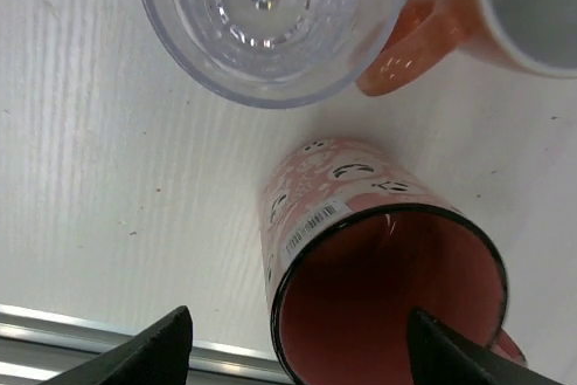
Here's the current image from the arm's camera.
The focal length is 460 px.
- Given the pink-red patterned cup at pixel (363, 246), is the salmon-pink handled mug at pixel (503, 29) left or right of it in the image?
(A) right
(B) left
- (A) right
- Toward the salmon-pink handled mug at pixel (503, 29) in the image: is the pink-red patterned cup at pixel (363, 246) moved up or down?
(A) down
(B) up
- (B) up
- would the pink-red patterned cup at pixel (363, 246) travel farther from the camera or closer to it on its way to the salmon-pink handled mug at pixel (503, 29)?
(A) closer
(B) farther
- (A) closer
